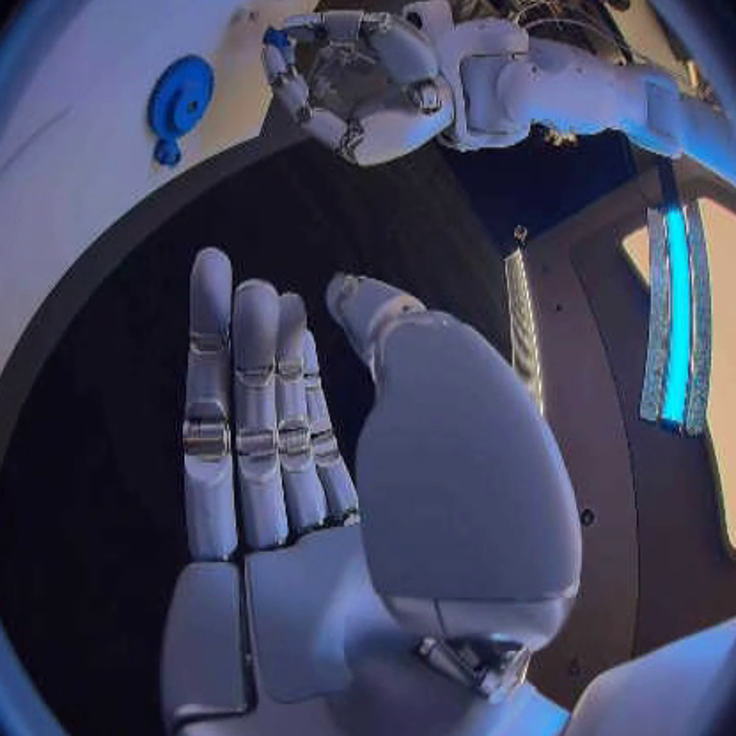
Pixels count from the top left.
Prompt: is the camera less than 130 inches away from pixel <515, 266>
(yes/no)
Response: yes

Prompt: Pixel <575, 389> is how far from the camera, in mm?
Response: About 1297 millimeters from the camera.

